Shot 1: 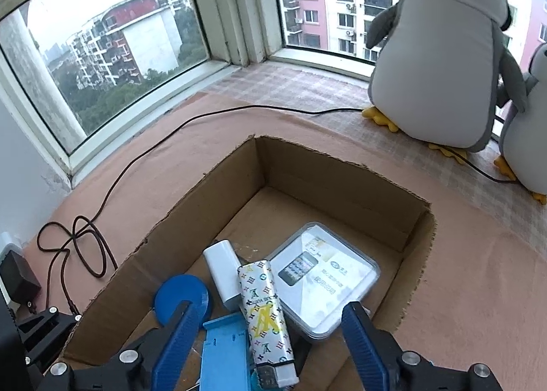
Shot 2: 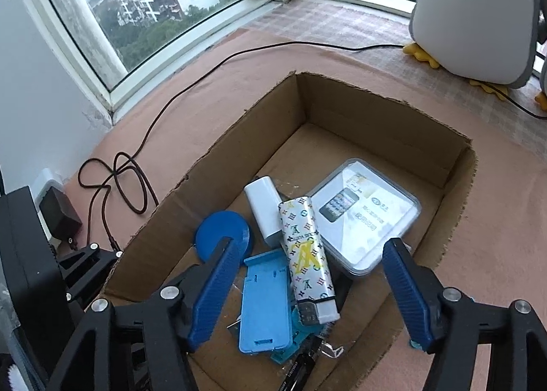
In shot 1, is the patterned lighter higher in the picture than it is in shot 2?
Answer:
No.
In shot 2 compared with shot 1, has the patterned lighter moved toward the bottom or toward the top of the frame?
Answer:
Toward the top.
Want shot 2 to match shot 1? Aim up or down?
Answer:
Up.
